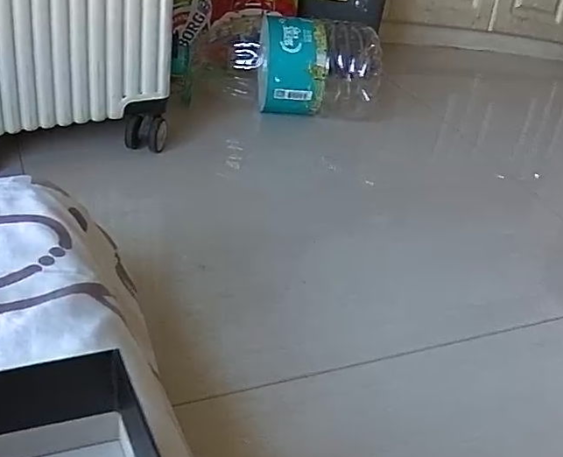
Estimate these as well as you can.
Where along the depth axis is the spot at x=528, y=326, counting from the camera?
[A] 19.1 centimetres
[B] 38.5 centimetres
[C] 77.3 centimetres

C

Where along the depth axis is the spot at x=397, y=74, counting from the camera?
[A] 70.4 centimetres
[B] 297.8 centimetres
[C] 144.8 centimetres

C

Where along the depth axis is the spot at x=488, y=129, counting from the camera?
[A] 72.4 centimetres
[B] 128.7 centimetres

B

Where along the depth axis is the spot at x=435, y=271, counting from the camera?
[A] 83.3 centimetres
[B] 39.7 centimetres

A

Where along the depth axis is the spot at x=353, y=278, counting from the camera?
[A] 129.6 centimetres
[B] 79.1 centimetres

B

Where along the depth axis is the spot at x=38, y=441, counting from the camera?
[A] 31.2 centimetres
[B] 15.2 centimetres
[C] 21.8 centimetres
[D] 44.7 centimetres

A

